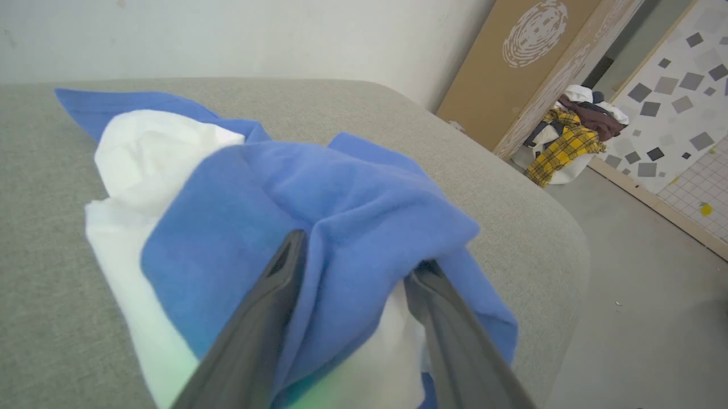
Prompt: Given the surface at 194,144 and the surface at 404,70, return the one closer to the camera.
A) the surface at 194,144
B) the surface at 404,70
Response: A

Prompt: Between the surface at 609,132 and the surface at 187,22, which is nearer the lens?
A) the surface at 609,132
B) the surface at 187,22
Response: B

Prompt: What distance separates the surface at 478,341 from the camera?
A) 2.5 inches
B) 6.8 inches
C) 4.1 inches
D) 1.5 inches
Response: A

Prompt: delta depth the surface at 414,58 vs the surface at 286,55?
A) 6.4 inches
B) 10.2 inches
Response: B

